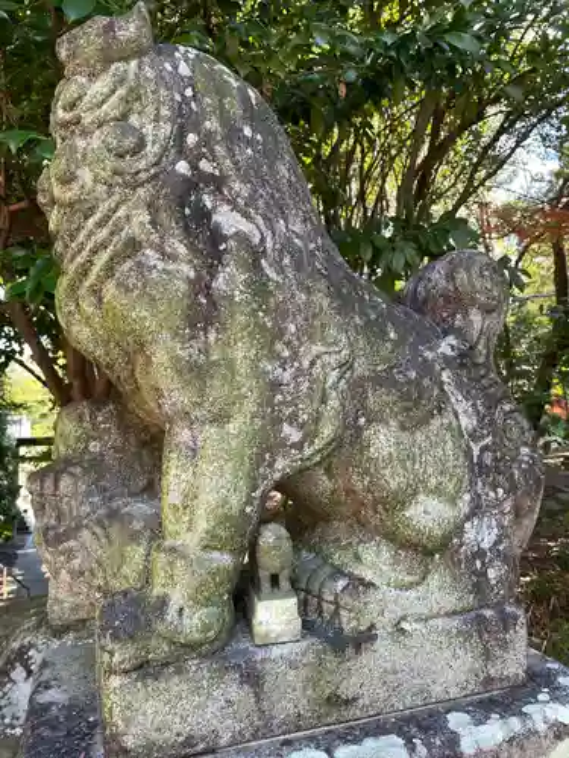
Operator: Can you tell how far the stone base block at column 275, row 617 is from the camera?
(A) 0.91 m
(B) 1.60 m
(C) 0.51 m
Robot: (B) 1.60 m
